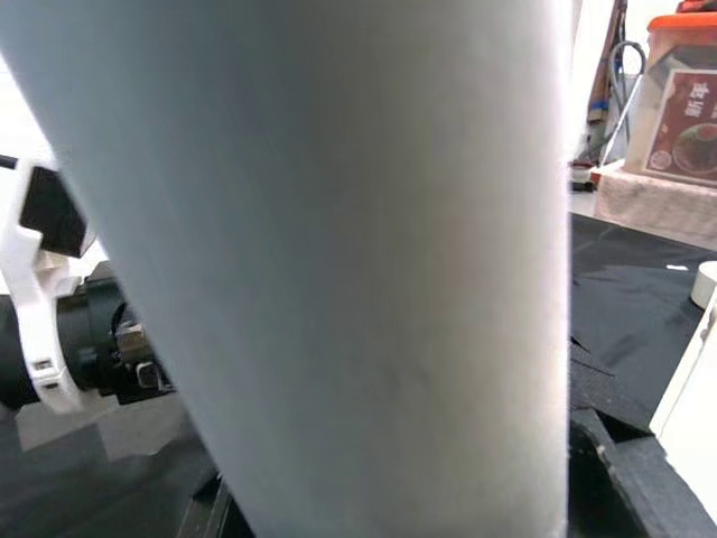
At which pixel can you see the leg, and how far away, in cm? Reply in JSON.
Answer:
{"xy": [337, 258], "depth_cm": 4.4}

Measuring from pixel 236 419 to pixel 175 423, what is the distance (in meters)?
0.238

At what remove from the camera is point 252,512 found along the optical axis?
65 mm

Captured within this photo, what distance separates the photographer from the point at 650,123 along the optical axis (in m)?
0.809

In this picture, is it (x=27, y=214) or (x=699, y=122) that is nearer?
(x=27, y=214)

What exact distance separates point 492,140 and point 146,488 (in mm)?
249

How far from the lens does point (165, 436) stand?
25.4cm

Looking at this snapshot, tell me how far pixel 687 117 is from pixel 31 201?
918mm

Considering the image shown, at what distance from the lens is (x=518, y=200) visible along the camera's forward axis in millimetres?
47

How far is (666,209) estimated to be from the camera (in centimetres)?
78.7

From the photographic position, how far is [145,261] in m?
0.049

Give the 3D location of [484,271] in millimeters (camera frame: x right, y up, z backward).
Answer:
(13, -1, -48)

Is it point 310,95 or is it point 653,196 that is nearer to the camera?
point 310,95

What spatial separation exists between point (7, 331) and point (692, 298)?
19.47 inches

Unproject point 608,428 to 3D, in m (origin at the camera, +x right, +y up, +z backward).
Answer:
(0.039, -0.026, -0.070)

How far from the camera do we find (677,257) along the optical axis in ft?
1.636

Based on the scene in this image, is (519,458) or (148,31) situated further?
(519,458)

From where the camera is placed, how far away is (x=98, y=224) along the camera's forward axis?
0.167 feet
